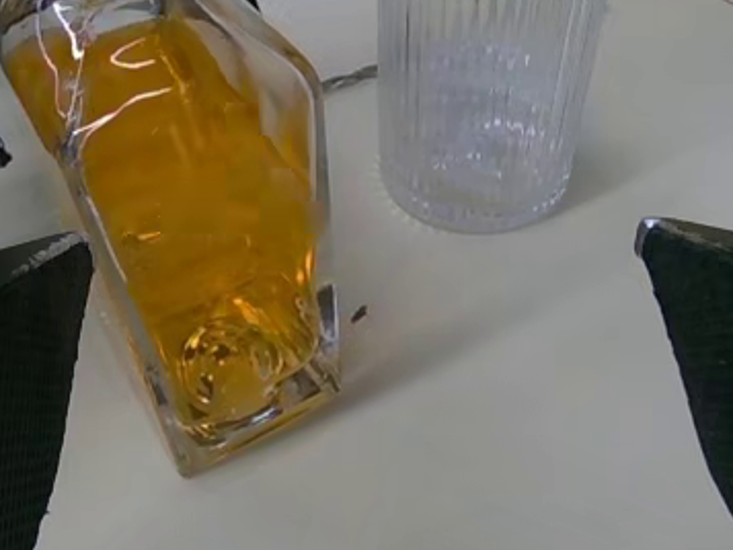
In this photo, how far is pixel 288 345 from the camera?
0.201 metres

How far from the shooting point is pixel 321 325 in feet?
0.672

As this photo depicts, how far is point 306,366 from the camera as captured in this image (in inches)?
8.35

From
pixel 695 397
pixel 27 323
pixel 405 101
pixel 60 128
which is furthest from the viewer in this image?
pixel 405 101

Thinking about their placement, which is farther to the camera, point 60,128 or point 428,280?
point 428,280

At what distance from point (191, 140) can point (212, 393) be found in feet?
0.228

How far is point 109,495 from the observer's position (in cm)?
21.3

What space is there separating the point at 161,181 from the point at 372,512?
105 millimetres

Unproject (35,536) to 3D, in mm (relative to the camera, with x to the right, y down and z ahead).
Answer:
(-33, 26, 81)

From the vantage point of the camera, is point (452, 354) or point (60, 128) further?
point (452, 354)

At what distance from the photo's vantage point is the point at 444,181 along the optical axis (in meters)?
0.266

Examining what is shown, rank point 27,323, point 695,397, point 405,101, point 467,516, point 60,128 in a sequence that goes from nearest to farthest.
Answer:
point 27,323
point 695,397
point 60,128
point 467,516
point 405,101

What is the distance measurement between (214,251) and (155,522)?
8.0cm

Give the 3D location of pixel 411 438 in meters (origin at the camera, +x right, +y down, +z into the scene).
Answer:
(0.012, 0.044, 0.226)

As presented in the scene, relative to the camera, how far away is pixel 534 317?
0.252 meters

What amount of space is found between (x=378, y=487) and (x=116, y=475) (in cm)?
7.0

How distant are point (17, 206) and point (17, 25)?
0.140 m

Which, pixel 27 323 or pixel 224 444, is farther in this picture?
pixel 224 444

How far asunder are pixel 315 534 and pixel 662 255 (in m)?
0.134

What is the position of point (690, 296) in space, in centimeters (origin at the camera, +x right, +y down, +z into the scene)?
(3.8, 0.2, 9.8)

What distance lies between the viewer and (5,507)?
73 millimetres

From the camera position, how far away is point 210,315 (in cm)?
18.3

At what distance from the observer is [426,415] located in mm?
230
